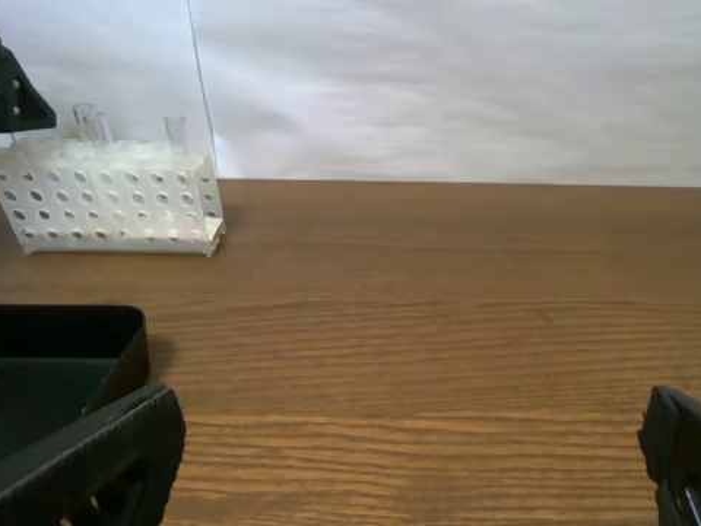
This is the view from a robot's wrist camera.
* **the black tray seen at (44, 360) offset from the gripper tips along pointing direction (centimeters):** 18
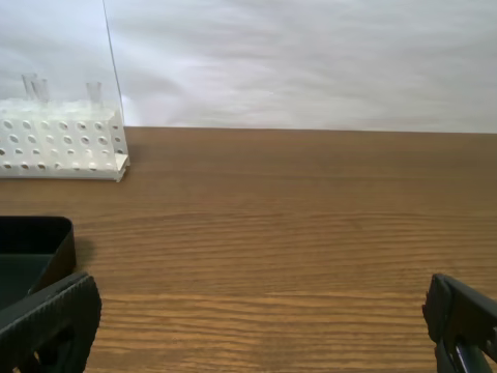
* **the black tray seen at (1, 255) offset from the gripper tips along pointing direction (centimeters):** 19
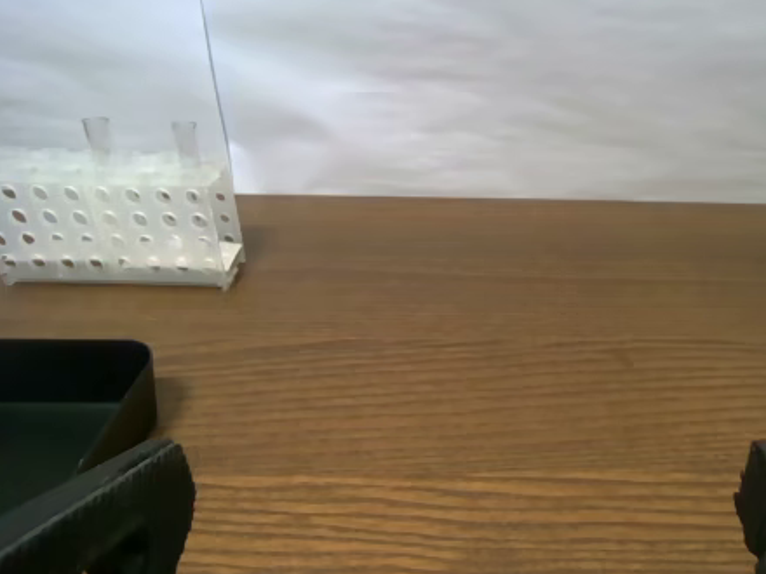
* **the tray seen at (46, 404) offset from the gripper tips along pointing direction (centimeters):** 19
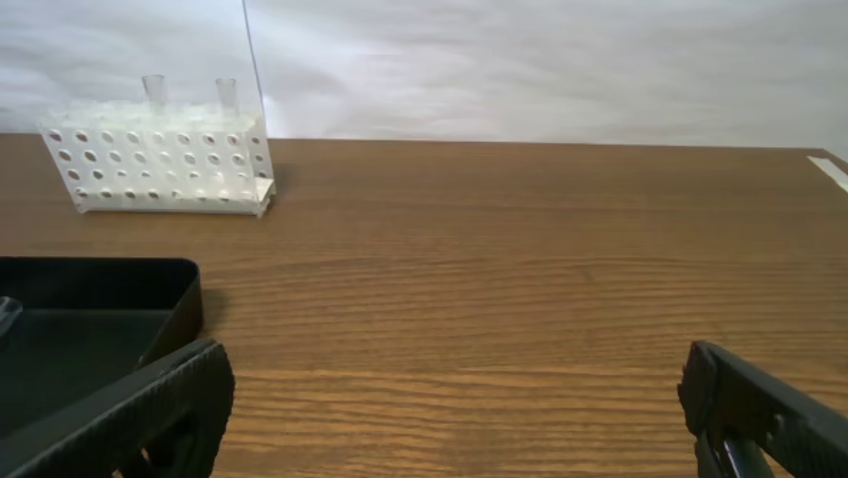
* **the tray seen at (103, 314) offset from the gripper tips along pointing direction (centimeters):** 19
